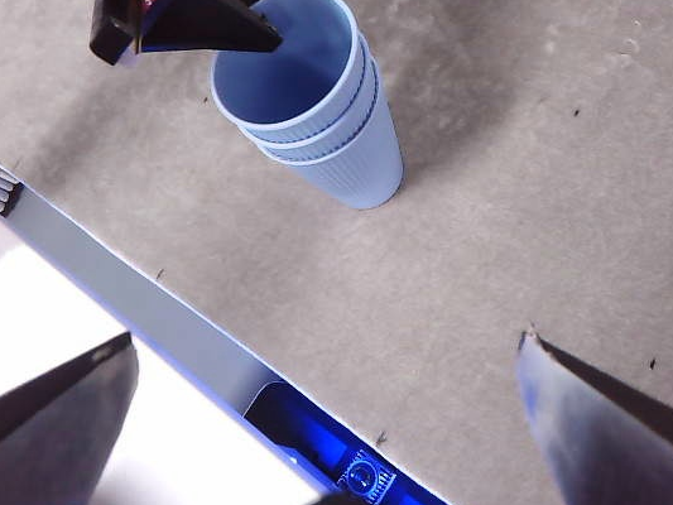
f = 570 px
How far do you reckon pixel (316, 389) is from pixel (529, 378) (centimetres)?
That's roughly 27.1 centimetres.
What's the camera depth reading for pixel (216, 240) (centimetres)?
Somewhere near 44.8 centimetres.
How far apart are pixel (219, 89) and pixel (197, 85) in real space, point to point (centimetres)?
It comes to 23.0 centimetres.
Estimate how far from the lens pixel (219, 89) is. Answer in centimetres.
It's about 29.1 centimetres away.
